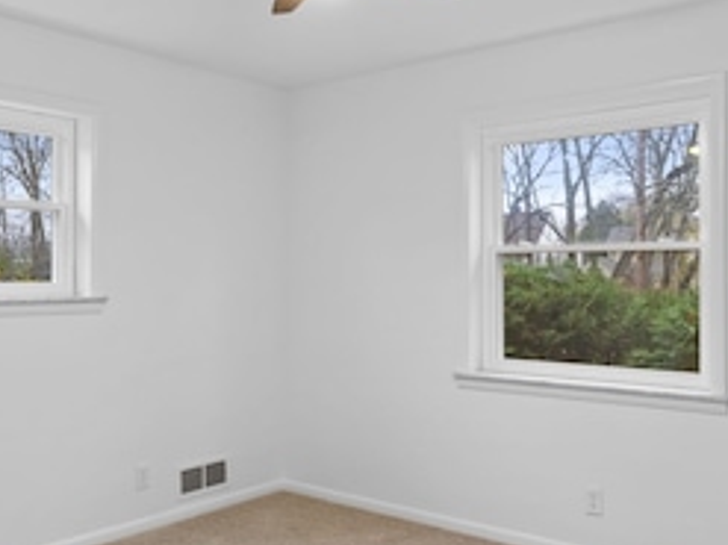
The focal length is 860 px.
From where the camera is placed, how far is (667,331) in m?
3.86

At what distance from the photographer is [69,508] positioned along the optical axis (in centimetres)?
390

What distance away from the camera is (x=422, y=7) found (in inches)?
142

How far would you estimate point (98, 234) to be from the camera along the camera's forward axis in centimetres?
405

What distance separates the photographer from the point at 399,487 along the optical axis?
179 inches

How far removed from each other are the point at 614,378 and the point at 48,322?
8.51 ft

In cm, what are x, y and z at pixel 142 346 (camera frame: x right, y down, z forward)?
(-112, 37, 426)

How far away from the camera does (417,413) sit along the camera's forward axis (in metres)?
4.49

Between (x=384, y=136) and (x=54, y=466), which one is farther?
(x=384, y=136)

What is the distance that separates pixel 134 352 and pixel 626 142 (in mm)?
2546

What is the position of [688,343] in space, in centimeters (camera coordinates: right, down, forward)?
(139, 31, 381)

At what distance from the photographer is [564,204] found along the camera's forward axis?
164 inches

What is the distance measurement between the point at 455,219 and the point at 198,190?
4.50 ft

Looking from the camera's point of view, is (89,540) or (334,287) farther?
(334,287)

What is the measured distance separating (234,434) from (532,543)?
1698 mm

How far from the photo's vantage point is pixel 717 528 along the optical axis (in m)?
3.56

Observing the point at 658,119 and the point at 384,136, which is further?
the point at 384,136

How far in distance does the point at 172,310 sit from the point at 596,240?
214 cm

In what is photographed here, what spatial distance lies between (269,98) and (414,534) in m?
2.54

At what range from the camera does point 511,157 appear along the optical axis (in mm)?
4345

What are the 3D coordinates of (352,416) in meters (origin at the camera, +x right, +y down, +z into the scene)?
(-0.08, 0.80, 4.75)
